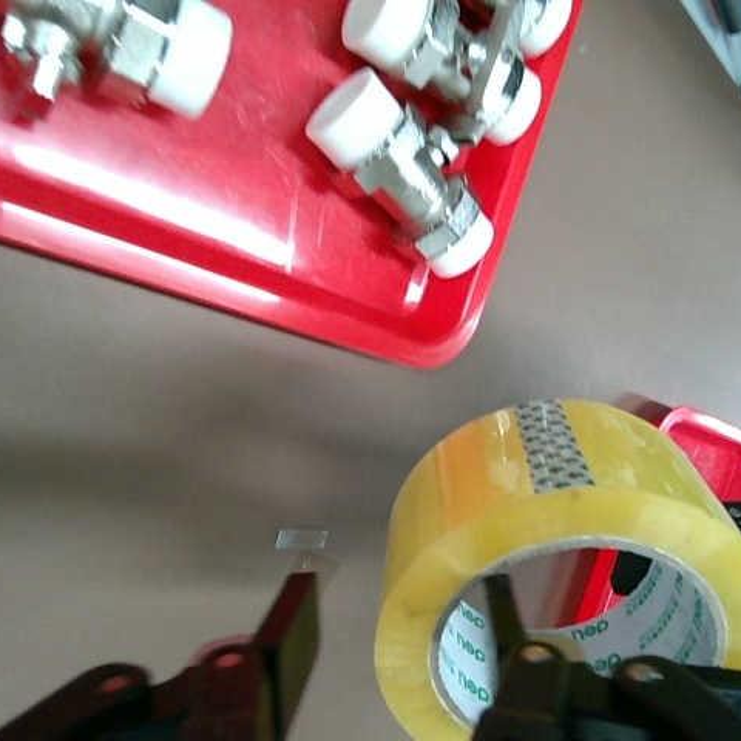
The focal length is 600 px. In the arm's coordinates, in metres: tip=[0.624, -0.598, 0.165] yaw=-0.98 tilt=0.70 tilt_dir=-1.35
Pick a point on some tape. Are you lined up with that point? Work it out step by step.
Tape: pixel (559, 496)
Going straight down, the gripper lands at: (402, 603)
Error right in the image ≈ 0.031 m
Error up in the image ≈ 0.035 m
Image right, in the arm's axes = (cos(yaw), sin(yaw)) = (cos(-0.98), sin(-0.98)) = (0.557, -0.830)
Image up, in the arm's axes = (-sin(yaw), cos(yaw)) = (0.830, 0.557)
Move = error right × image right + error up × image up = 0.031 × (0.557, -0.830) + 0.035 × (0.830, 0.557) = (0.046, -0.006) m
Target = tip + move = (0.624, -0.598) + (0.046, -0.006) = (0.670, -0.604) m
Distance to move = √(0.046² + (-0.006)²) = 0.046 m
Lined up (within 0.02 m)? 0.046 ≥ 0.02, so no
